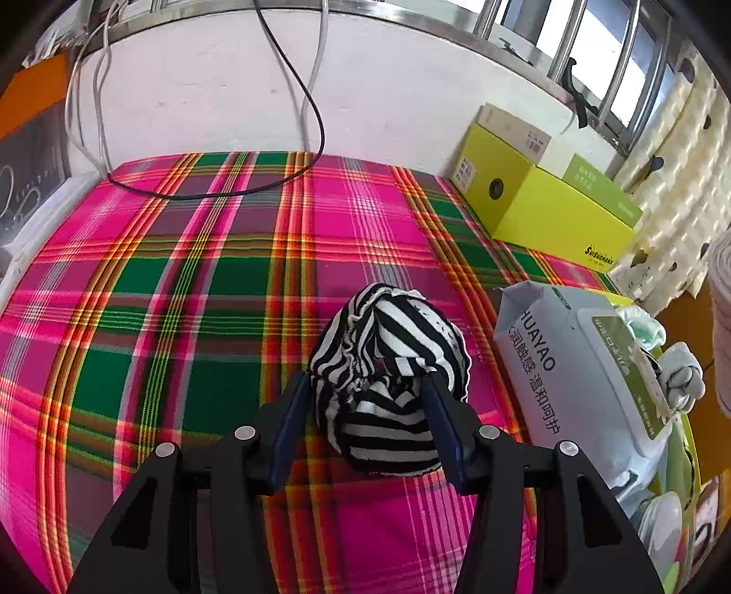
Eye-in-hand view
Q: Distance of the wipes pack seen at (580, 366) from the lens in m? Just the number.
A: 0.107
Q: Which one is deeper in the image, the long box seen at (548, 206) or the point at (534, 287)?
A: long box seen at (548, 206)
Q: Which of these two is further from the camera: the checked cloth seen at (182, 293), the point at (261, 429)?
A: checked cloth seen at (182, 293)
Q: Can you tell if the point at (333, 450) is closer to the camera than the point at (508, 172)? Reply YES or NO.
A: YES
Q: how far behind the point at (253, 462), depth-wise, is the point at (346, 411) in m? Just the number.
A: 0.037
Q: What's the z-distance of the point at (329, 494) from the camera in m? Just the number.
A: 0.098
